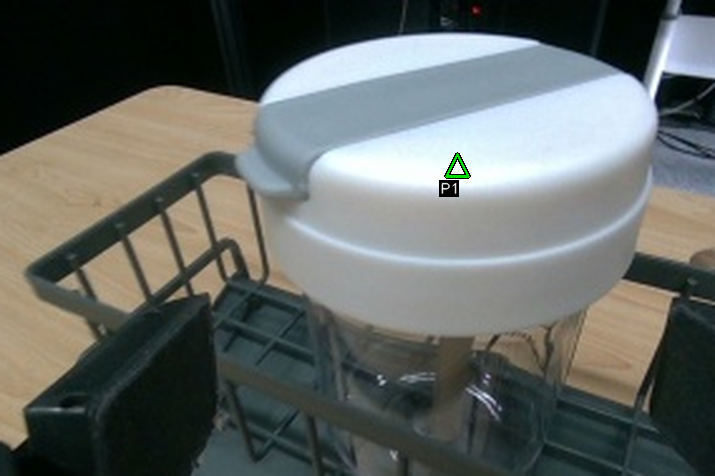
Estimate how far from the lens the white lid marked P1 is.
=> around 8.8 cm
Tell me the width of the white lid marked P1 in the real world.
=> around 7.6 cm
